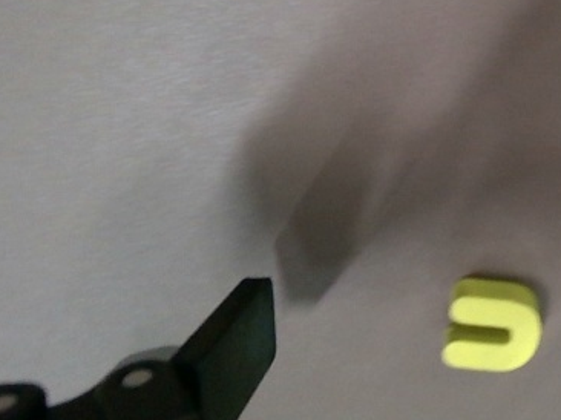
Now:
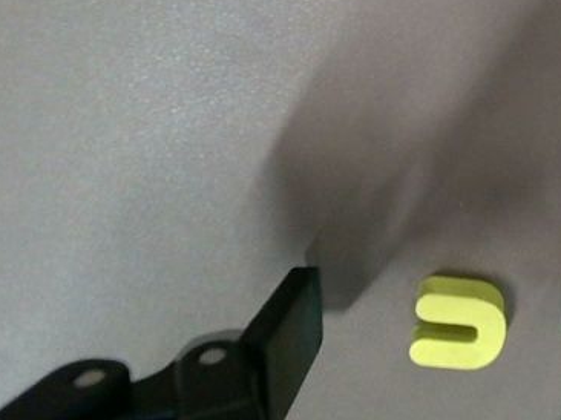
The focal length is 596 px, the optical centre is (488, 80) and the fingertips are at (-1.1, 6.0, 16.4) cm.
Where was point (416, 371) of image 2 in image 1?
[448, 373]
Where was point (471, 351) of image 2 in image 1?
[505, 353]
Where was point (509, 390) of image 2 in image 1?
[543, 391]
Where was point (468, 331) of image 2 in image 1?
[502, 333]
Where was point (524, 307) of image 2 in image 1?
[558, 309]
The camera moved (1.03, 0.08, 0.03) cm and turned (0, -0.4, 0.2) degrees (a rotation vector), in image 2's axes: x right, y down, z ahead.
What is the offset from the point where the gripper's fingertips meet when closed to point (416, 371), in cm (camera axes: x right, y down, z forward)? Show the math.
Same point in image 1: (448, 373)
Lens distortion: small
Without the rotation = (448, 373) rotated by (0, 0.4, -0.2) degrees = (453, 373)
Disparity in x = 453 − 416 = 37 px
Pixels from centre = 453 − 488 = -35 px
Depth = (focal length × move right − pixels from centre × move ahead) ÷ disparity = (596 × 1.03 − (-35) × 0.03) ÷ 37 = (613.88 − (-1.05)) ÷ 37 = 614.93 ÷ 37 = 16.6 cm
Right of the camera = (x − centre x) × depth ÷ focal length = (416 − 488) × 16.6 ÷ 596 = -2.0 cm
Down from the camera = (y − centre y) × depth ÷ focal length = (371 − 80) × 16.6 ÷ 596 = 8.1 cm
From the fingertips = (right, down, depth) − fingertips = (-2.0, 8.1, 16.6) − (-1.1, 6.0, 16.4) = (-0.9, 2.1, 0.2) cm
Between the fingers? no
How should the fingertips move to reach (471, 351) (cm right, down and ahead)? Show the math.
Same point in image 1: (505, 353)
Lens distortion: small
Without the rotation = (505, 353) rotated by (0, 0.4, -0.2) degrees = (510, 353)
Disparity in x = 510 − 471 = 39 px
Pixels from centre = 510 − 488 = 22 px
Depth = (focal length × move right − pixels from centre × move ahead) ÷ disparity = (596 × 1.03 − 22 × 0.03) ÷ 39 = (613.88 − 0.66) ÷ 39 = 613.22 ÷ 39 = 15.7 cm
Right of the camera = (x − centre x) × depth ÷ focal length = (471 − 488) × 15.7 ÷ 596 = -0.4 cm
Down from the camera = (y − centre y) × depth ÷ focal length = (351 − 80) × 15.7 ÷ 596 = 7.1 cm
From the fingertips = (right, down, depth) − fingertips = (-0.4, 7.1, 15.7) − (-1.1, 6.0, 16.4) = (0.7, 1.1, -0.7) cm
Between the fingers? maybe
